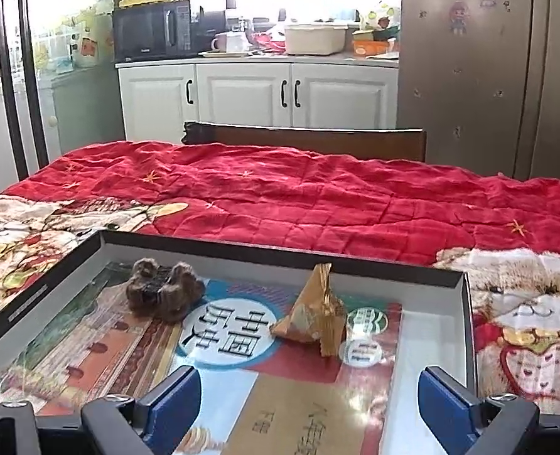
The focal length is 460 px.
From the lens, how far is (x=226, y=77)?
6.464 ft

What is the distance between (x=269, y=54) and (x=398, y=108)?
79.2 centimetres

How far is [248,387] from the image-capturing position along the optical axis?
282 mm

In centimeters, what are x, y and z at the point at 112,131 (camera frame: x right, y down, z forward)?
(-89.9, -52.2, 237.3)

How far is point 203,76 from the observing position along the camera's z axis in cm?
200.0

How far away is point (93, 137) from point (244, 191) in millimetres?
1974

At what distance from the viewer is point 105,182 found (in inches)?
24.63

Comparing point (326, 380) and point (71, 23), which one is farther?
point (71, 23)

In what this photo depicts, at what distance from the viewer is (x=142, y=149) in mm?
734

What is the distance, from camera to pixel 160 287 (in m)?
0.341

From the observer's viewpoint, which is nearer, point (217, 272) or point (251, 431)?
point (251, 431)

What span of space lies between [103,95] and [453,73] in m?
1.750

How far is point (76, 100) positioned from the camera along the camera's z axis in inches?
83.72

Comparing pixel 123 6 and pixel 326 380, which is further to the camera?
pixel 123 6

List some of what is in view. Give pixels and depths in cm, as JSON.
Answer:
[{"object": "box", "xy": [465, 317], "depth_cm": 29.6}, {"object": "red-quilted desk", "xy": [314, 192], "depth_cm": 55.9}]

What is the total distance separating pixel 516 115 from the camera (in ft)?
4.185

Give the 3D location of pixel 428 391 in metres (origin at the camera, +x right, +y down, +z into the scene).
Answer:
(0.041, 0.045, 0.120)

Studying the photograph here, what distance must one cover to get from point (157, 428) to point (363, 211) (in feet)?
1.443
